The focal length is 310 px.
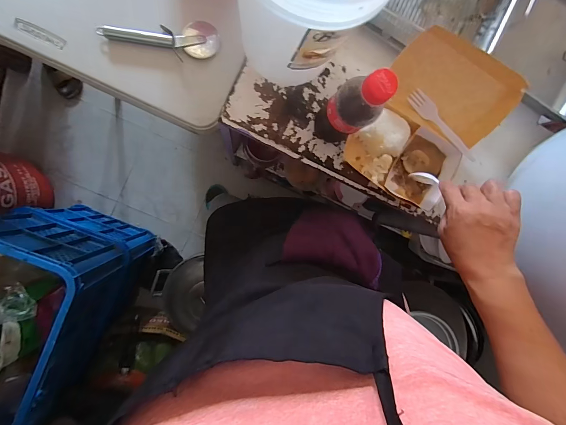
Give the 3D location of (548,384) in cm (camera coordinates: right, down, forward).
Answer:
(26.6, 17.2, 30.6)

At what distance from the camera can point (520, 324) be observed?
32.6 cm

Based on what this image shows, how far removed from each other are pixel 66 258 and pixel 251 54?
624mm

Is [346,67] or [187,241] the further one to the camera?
[187,241]

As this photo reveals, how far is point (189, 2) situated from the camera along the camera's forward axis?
0.514 meters

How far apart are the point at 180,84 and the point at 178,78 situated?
0.034 feet

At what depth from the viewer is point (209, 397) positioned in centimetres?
20.8

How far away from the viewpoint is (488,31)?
484 millimetres

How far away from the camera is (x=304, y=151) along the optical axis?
1.573 ft

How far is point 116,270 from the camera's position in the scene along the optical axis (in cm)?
88.5

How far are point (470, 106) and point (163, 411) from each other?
1.745 ft

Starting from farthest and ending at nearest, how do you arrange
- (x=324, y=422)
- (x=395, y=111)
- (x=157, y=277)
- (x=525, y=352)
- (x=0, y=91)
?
(x=0, y=91) > (x=157, y=277) > (x=395, y=111) > (x=525, y=352) > (x=324, y=422)

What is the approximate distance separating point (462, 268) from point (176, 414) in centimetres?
33.6

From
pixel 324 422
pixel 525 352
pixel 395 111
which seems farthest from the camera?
pixel 395 111

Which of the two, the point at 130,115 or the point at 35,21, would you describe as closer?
the point at 35,21

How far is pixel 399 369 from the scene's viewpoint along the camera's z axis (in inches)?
7.70

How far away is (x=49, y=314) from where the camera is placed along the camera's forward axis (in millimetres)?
689

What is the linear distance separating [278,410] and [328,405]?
0.032m

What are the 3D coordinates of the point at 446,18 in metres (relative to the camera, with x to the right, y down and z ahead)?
(0.264, -0.314, 0.494)

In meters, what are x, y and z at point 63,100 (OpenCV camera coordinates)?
(-0.848, -0.433, 1.178)

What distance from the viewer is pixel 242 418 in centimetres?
19.4

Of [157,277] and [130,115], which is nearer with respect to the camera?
[157,277]

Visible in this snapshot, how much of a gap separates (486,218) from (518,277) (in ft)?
0.243
